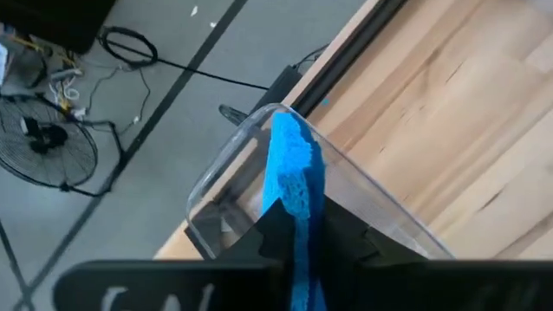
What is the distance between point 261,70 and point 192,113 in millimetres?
442

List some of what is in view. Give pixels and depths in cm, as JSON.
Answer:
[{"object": "blue sponge", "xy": [295, 186], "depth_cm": 8.4}]

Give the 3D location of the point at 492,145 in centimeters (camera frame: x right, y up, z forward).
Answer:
(21.3, 0.9, 27.2)

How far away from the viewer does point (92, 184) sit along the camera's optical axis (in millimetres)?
1758

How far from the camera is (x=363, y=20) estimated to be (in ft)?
1.055

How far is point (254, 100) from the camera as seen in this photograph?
1369 millimetres

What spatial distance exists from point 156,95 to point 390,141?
1.598 meters

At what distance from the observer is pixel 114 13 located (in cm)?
187.9

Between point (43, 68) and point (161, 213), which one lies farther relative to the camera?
point (43, 68)

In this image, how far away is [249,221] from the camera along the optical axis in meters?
0.360

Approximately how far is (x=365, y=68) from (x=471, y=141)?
13.7 centimetres

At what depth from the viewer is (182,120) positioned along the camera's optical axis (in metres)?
1.536

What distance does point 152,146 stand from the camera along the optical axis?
1.603 metres

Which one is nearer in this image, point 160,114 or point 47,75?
point 160,114

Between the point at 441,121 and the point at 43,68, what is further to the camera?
the point at 43,68

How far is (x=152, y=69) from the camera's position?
1676 millimetres

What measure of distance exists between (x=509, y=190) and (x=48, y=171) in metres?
1.760

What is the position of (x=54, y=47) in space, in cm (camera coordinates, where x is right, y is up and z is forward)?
(-153.0, 74.5, 193.0)
